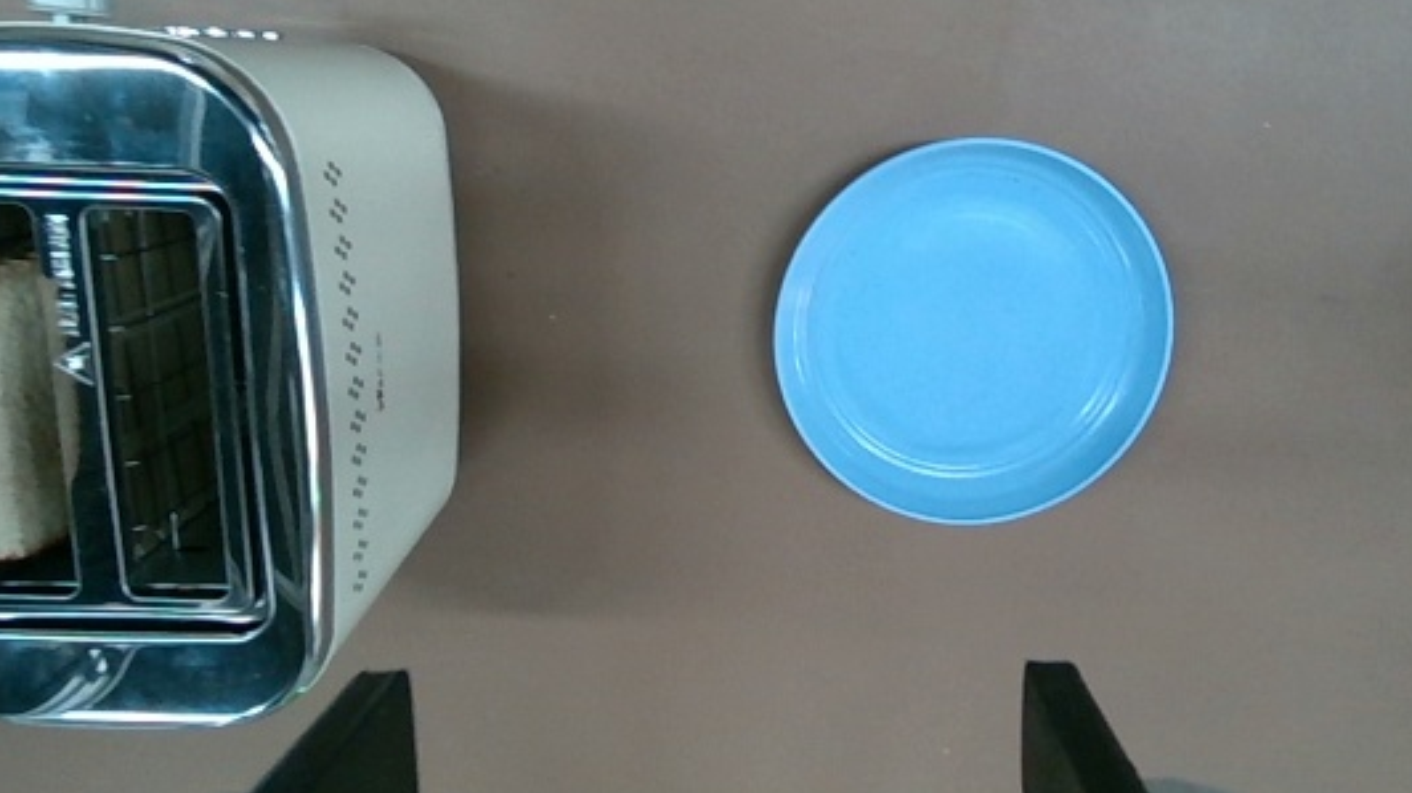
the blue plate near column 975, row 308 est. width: 0.197 meters
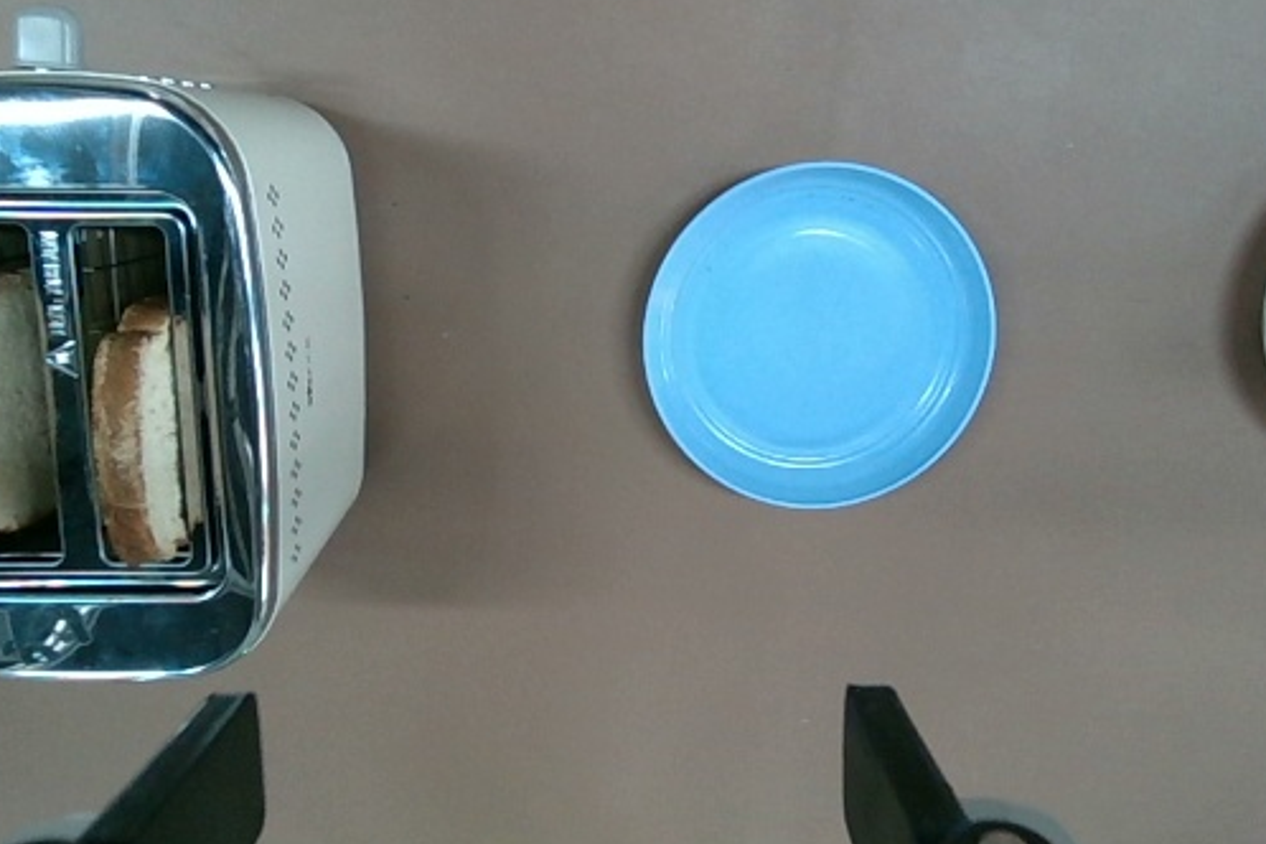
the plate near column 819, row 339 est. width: 0.198 meters
